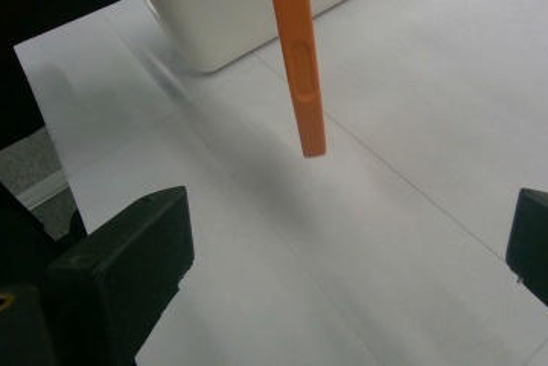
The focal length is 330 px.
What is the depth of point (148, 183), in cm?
26.0
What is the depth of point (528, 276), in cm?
8.8
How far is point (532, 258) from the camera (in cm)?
8.6
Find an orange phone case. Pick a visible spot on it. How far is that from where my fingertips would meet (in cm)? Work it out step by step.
Where the fingertips would meet: at (343, 202), depth ≈ 11.2 cm
Orange phone case: at (294, 23), depth ≈ 11.2 cm
Ahead = object depth - fingertip depth = 11.2 - 11.2 = 0.0 cm
Right of the fingertips ≈ -1.7 cm
Down from the fingertips ≈ -6.0 cm
Total distance = √(ahead² + right² + down²) = √(0.0² + (-1.7)² + (-6.0)²) = 6.2 cm
